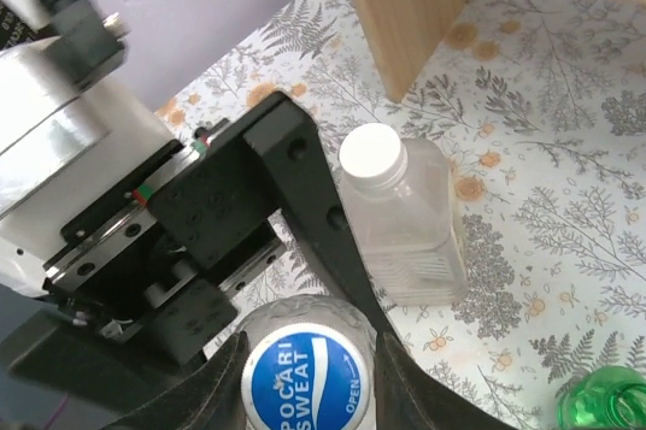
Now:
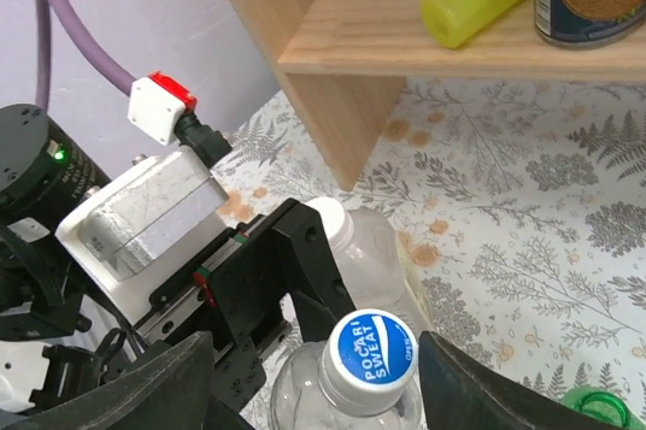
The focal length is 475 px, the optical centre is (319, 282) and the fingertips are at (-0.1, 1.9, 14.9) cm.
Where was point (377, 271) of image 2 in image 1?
[423, 212]
